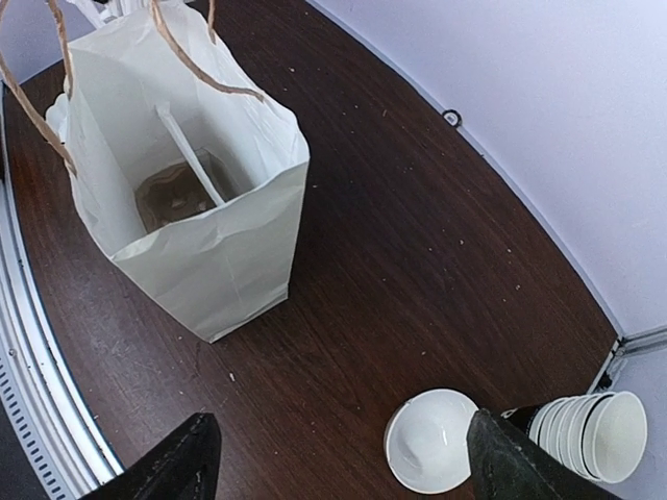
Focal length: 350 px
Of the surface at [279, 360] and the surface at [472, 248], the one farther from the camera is the surface at [472, 248].
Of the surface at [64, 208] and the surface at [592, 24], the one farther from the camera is the surface at [64, 208].
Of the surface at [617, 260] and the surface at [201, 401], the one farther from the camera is the surface at [617, 260].
